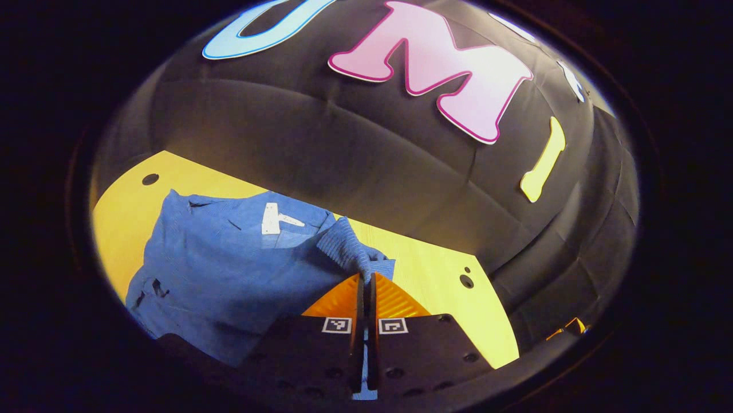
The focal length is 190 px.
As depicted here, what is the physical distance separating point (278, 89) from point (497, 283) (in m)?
1.040

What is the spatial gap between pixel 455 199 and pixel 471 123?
19.3cm

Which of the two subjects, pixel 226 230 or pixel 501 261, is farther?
pixel 501 261

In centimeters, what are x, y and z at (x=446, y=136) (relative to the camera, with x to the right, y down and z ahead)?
(14.8, -15.5, 29.0)

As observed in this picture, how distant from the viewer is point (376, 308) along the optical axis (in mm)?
94

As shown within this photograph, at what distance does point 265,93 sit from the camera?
0.250m

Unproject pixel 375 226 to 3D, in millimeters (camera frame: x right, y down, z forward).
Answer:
(23, 44, 445)

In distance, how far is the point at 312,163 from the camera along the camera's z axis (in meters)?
0.352

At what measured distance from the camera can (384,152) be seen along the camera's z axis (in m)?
0.329

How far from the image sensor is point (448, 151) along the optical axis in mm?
310

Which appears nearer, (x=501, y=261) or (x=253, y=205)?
(x=253, y=205)

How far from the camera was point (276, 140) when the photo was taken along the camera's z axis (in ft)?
1.045

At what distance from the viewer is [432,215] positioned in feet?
1.355

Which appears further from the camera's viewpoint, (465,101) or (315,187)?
(315,187)

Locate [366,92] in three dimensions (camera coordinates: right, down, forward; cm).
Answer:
(-0.1, -23.0, 25.6)

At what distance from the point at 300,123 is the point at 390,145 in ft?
0.589

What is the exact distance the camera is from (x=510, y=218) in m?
0.415

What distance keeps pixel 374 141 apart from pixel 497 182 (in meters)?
0.301

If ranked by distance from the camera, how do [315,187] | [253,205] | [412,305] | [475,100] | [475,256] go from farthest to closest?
[475,256] > [315,187] > [253,205] > [475,100] > [412,305]

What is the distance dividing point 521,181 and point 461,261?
0.304 metres

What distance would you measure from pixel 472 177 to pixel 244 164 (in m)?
0.520

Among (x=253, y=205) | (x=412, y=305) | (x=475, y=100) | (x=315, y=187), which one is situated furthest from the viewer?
(x=315, y=187)

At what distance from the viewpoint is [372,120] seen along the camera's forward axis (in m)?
0.290
